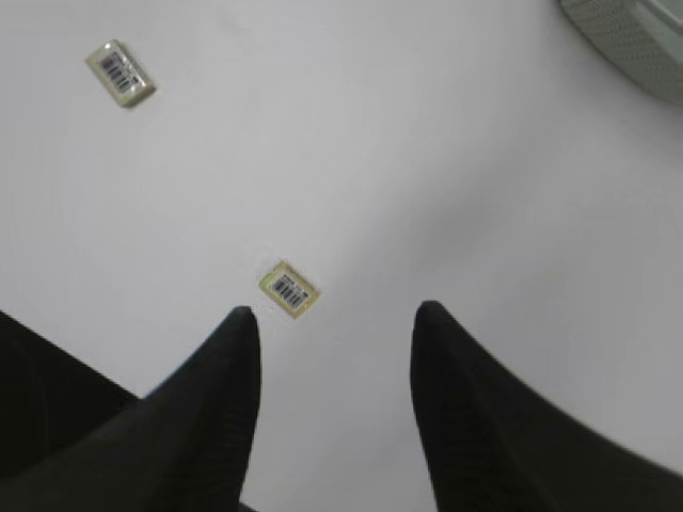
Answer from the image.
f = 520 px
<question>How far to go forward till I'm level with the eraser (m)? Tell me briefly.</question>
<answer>The axial distance from the jaws to the eraser is 0.181m.</answer>
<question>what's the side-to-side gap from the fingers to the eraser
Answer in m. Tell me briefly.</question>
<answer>Lining my fingers up with the eraser takes a sideways move of 0.028m left.</answer>
